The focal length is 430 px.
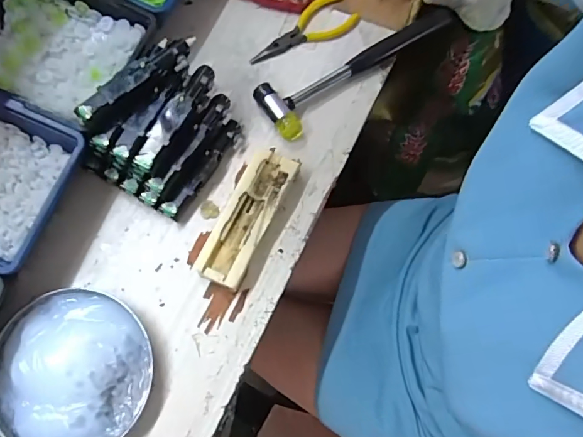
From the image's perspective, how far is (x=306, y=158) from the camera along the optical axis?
0.46 metres

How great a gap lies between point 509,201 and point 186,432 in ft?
1.01

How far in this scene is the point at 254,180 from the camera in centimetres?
42.5

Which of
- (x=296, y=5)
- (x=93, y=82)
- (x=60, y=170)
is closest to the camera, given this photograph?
(x=60, y=170)

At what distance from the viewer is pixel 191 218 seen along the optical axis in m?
0.43

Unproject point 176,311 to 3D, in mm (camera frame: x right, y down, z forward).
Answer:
(-110, 88, 395)

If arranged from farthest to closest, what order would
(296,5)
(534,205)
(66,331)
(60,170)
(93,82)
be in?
(296,5), (93,82), (60,170), (66,331), (534,205)

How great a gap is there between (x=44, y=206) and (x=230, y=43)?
0.883 feet

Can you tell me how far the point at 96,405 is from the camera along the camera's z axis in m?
0.35

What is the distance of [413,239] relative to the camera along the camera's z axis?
52.2cm

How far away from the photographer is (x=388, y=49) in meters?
0.50

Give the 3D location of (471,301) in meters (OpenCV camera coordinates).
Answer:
(0.115, 0.054, 0.292)

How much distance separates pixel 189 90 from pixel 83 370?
0.896 feet

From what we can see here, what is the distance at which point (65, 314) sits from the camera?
0.37m

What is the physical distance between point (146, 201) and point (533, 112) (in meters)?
0.32

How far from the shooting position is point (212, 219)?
429mm

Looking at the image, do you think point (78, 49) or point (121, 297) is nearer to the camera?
point (121, 297)

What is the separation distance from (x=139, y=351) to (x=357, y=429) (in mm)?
277

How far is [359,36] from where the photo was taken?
0.51 m

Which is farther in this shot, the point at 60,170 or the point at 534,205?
the point at 60,170

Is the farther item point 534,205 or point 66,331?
point 66,331

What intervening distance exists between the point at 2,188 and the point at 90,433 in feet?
0.79

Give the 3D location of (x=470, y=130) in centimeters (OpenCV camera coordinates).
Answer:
(34.7, -17.0, 91.9)
